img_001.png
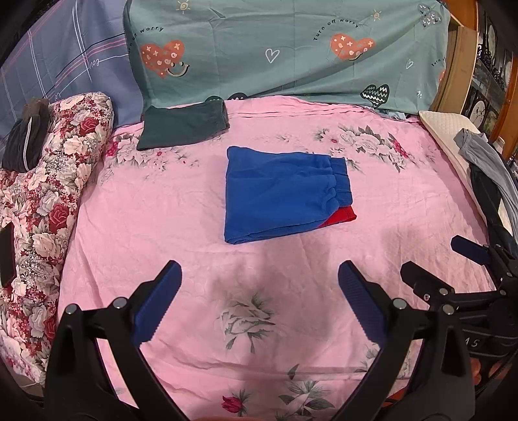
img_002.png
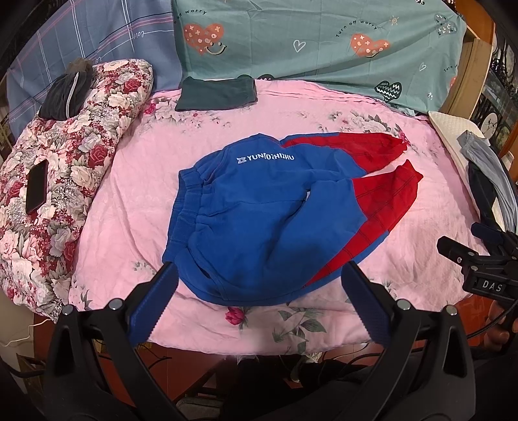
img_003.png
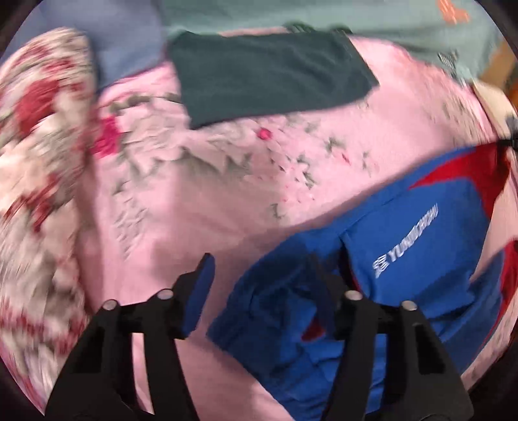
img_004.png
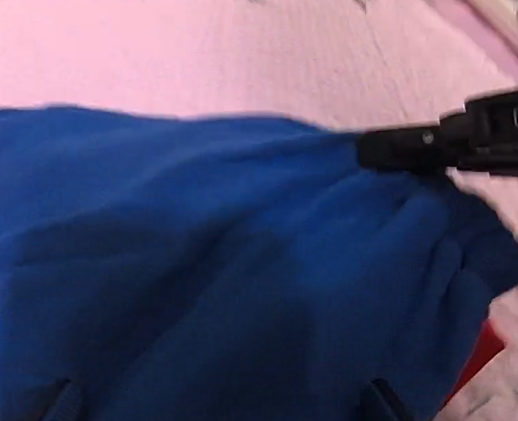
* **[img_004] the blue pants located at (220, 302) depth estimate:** 12cm
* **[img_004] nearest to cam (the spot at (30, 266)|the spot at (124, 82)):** The spot at (30, 266)
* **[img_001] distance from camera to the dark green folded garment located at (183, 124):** 48cm
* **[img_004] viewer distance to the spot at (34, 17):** 28cm
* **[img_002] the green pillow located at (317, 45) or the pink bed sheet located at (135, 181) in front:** The pink bed sheet
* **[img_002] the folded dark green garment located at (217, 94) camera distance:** 56cm
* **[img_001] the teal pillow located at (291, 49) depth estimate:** 46cm
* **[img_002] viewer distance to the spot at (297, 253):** 29cm
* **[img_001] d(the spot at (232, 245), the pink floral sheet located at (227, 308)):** 10cm
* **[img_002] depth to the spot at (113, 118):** 41cm
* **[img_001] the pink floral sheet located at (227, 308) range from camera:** 25cm
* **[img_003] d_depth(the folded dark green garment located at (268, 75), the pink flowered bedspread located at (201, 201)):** 3cm
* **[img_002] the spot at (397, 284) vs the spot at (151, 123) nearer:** The spot at (397, 284)
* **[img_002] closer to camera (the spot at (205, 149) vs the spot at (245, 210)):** The spot at (245, 210)
